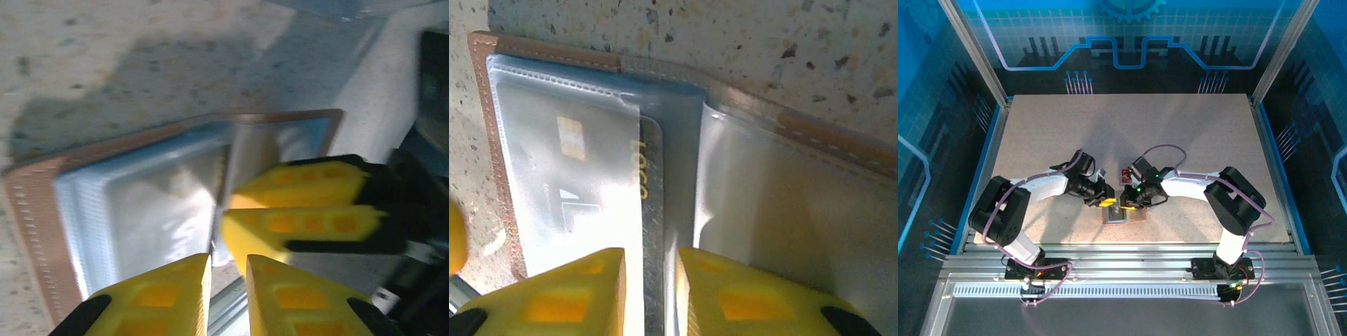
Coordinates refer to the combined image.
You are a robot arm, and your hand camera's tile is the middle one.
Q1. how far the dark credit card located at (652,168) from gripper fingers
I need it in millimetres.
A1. ~25 mm

